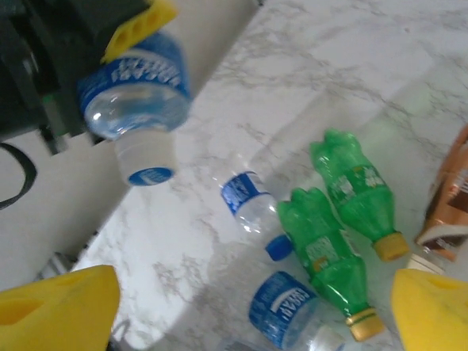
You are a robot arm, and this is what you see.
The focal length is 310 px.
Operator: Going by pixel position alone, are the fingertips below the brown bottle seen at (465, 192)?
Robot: yes
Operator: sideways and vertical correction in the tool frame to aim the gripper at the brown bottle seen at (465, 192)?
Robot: 7.5 inches right; 2.8 inches down
